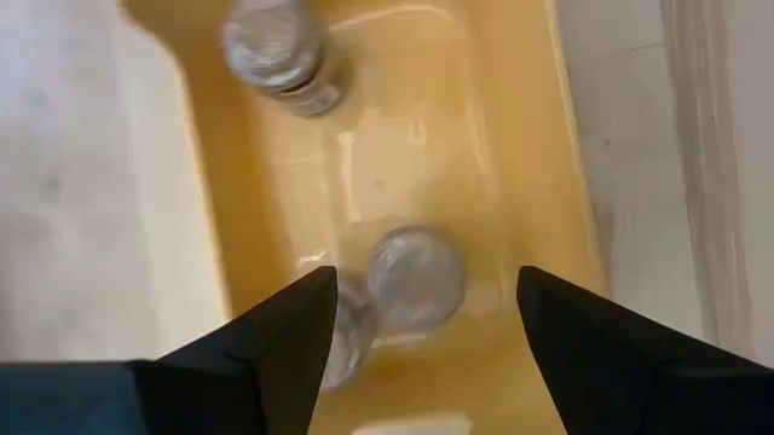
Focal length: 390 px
Operator: Determine the vertical component, in the gripper camera image, of the shallow yellow plastic bin @ (520, 144)'s offset from the gripper's pointing line.
(A) up: 2.9cm
(B) down: 2.9cm
Robot: A
Operator: Robot self-check: advance 5cm in gripper direction; still short of the shallow yellow plastic bin @ (520, 144)?
(A) No
(B) Yes
Robot: B
